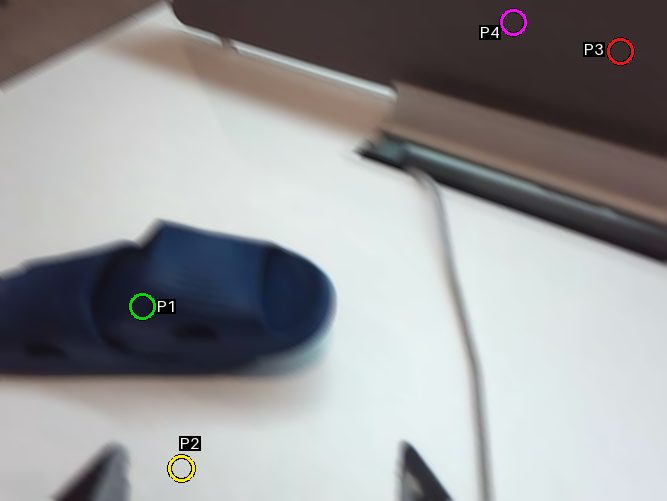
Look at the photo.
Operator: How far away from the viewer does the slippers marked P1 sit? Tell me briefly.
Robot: I'd estimate 44.6 cm.
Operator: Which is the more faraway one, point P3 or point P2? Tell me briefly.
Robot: Point P3 is the farther one.
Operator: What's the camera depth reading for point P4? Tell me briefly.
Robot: The depth is 64.7 cm.
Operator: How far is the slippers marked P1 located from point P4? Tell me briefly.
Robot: Around 48.9 cm.
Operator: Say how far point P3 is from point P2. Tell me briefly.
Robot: I get 56.8 cm.
